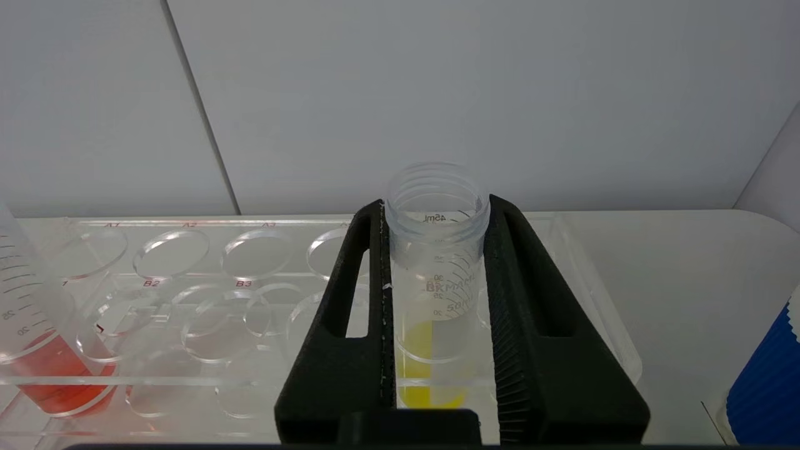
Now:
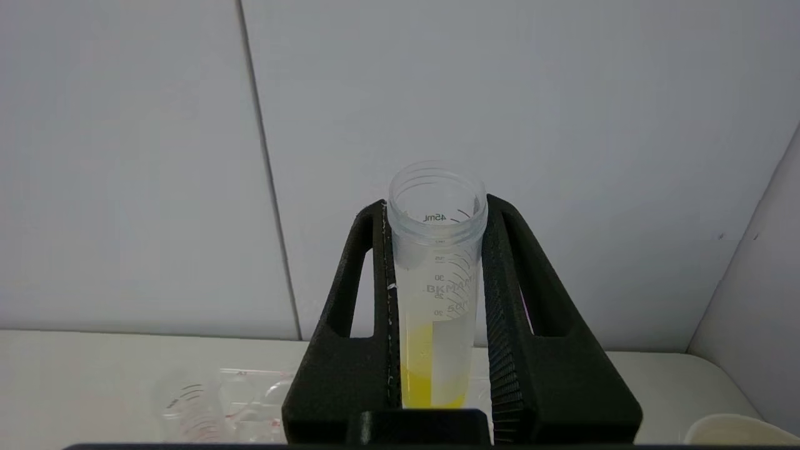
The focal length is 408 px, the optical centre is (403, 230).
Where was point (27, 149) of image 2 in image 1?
out of view
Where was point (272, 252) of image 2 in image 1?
[174, 79]
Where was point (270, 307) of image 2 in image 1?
[190, 169]
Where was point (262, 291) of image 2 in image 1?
[174, 144]
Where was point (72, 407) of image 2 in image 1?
out of view
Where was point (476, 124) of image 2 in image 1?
out of view
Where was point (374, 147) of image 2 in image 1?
out of view
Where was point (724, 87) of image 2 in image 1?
out of view
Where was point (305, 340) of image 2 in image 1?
[245, 214]
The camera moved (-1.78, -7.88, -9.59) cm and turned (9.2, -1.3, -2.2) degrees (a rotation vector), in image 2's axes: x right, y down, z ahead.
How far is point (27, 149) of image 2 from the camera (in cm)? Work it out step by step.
In image 1: out of view, so can't triangulate
Estimated depth ≈ 32.2 cm
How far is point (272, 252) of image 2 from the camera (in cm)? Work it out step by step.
In image 1: (174, 79)
Lens distortion: small
Corrected for the turn = (174, 79) rotated by (-9.2, 1.3, 2.2) degrees = (200, 143)
Shift in y = 143 − 252 = -109 px
Pixels from centre = 143 − 230 = -87 px
Depth = (focal length × move down − pixels from centre × move ahead) / shift = (408 × (-7.88) − (-87) × (-9.59)) / (-109) = (-3215.04 − 834.33) / (-109) = -4049.37 / (-109) = 37.2 cm
